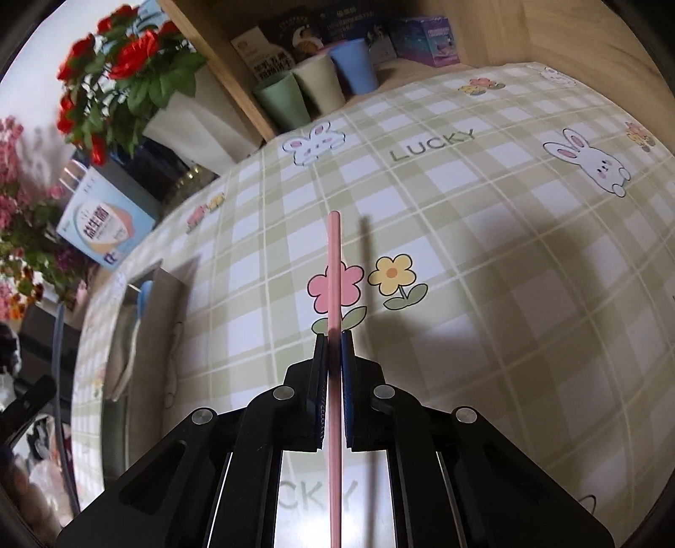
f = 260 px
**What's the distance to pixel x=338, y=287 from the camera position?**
Approx. 0.138 m.

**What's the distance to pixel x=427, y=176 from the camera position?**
Approx. 0.194 m.

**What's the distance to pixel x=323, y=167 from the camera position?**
Approx. 0.260 m.

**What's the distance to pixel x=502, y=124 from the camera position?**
Approx. 0.189 m.

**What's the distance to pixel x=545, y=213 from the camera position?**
Approx. 0.133 m.

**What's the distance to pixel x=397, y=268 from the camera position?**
Approx. 0.165 m.

